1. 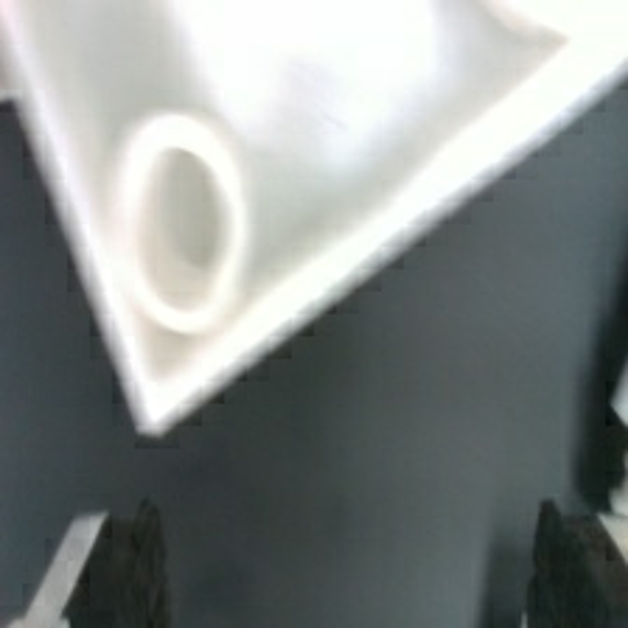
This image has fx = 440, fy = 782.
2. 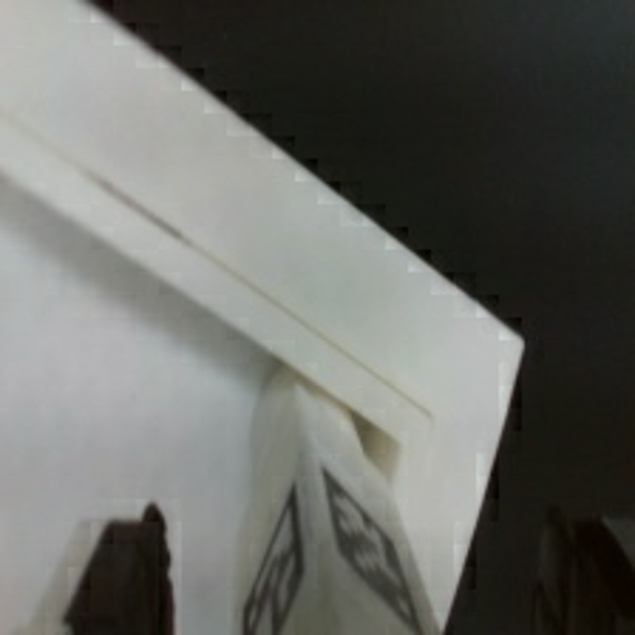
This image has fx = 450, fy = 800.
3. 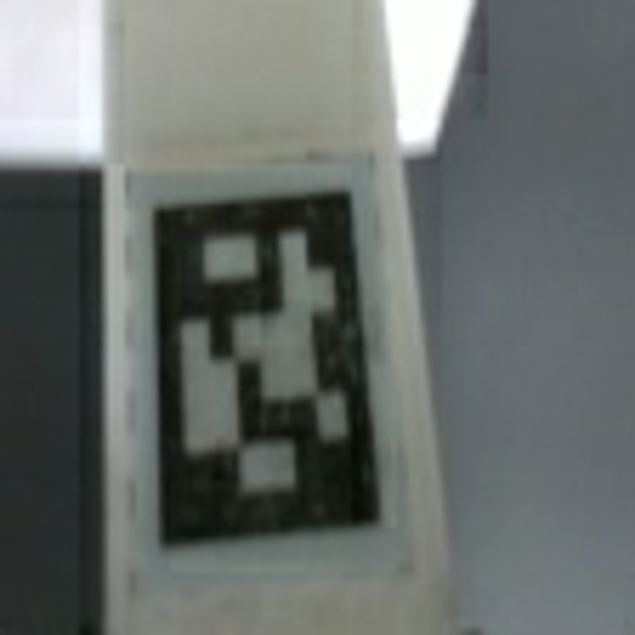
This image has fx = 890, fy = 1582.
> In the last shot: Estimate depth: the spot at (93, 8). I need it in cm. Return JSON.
{"value_cm": 14.2}
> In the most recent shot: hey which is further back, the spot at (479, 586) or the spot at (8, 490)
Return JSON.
{"value": "spot at (479, 586)"}
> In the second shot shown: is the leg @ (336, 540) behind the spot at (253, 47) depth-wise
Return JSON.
{"value": false}
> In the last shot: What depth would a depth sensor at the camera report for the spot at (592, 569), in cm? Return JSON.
{"value_cm": 34.9}
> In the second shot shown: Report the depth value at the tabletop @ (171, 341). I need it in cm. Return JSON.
{"value_cm": 13.7}
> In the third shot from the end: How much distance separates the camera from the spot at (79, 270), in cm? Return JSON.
{"value_cm": 14.8}
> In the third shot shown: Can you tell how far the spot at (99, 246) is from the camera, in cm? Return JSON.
{"value_cm": 22.0}
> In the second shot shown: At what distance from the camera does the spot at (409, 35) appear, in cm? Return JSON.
{"value_cm": 13.8}
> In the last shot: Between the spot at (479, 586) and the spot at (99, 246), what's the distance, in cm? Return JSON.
{"value_cm": 18.3}
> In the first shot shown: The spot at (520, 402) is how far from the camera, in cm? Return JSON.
{"value_cm": 16.5}
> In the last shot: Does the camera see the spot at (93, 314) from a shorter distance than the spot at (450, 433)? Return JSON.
{"value": true}
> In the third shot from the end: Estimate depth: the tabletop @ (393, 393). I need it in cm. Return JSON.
{"value_cm": 16.1}
